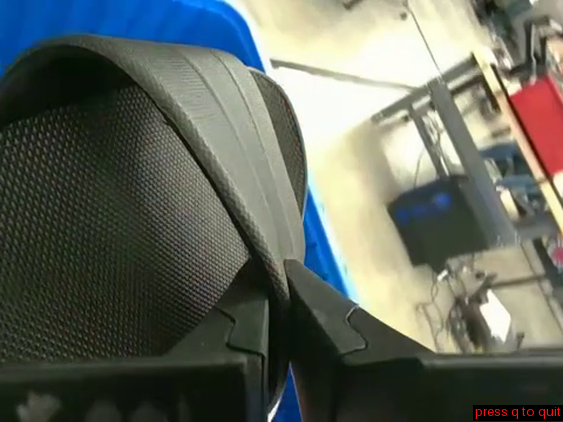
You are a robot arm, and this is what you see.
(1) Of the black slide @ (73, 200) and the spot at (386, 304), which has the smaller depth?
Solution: black slide @ (73, 200)
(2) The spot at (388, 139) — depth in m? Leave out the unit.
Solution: 3.22
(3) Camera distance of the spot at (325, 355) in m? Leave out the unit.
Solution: 0.07
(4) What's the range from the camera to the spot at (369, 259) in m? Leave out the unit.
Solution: 2.48
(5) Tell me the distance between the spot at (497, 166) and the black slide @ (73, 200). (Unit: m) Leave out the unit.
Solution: 2.98
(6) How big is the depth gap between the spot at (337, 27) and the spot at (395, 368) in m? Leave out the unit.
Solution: 3.26
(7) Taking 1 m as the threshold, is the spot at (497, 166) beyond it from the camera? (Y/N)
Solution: Y
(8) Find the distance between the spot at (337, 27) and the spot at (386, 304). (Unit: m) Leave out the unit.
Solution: 2.32
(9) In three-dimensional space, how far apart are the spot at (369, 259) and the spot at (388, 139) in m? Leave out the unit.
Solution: 1.19
